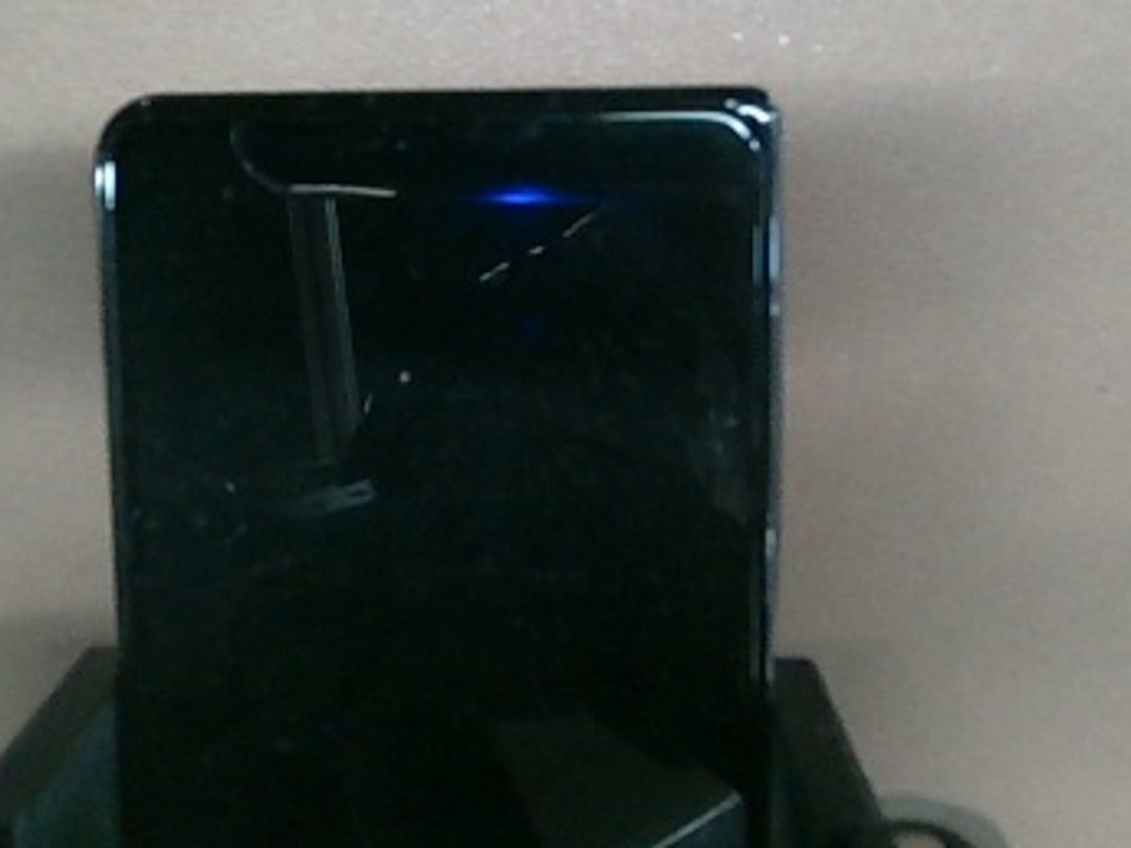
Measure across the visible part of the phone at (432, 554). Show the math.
True size ≈ 6.8 cm
Opposite edges: (115, 556), (773, 553)
Size in pixels = √((773 - 115)² + (556 - 553)²) = 658 px
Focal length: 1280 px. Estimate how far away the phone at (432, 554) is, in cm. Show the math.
Distance = focal length · true size / size in pixels = 1280 · 6.8 / 658 = 13.2 cm
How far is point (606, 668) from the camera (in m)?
0.132
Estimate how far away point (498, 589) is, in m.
0.131
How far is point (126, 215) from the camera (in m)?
0.127
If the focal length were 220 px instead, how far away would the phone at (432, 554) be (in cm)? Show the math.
Distance = focal length · true size / size in pixels = 220 · 6.8 / 658 = 2.3 cm
